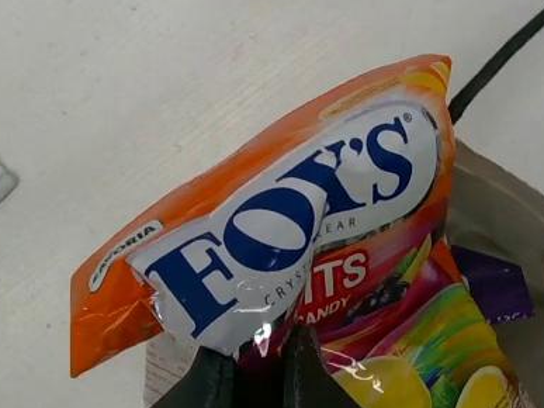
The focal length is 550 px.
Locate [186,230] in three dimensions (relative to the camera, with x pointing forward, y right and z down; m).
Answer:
(0.121, -0.019, 0.006)

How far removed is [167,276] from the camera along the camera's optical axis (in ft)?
0.381

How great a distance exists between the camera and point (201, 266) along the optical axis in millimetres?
118

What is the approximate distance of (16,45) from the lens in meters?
0.364

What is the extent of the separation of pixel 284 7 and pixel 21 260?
0.793ft

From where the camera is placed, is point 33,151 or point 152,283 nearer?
point 152,283

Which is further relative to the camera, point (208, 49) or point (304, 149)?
point (208, 49)

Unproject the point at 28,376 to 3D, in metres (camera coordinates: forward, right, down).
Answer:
(0.366, -0.162, 0.115)

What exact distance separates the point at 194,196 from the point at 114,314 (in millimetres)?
33

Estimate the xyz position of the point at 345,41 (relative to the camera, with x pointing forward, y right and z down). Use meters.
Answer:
(0.378, 0.050, -0.110)

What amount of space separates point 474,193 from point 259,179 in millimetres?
98

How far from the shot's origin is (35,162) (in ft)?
1.200

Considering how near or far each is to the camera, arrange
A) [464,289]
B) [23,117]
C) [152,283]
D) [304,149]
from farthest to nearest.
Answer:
[23,117], [464,289], [304,149], [152,283]

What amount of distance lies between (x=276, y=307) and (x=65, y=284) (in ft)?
0.934

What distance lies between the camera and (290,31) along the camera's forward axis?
1.232ft

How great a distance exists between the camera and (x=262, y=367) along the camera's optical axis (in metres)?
0.117

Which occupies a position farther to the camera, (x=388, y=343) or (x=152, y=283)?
(x=388, y=343)

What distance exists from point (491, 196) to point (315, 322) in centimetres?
8.6

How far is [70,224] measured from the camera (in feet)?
1.205

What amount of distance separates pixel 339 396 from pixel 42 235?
0.319 meters

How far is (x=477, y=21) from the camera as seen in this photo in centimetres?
38.3

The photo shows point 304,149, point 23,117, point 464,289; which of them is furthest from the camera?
point 23,117

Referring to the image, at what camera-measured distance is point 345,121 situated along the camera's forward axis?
0.144 m
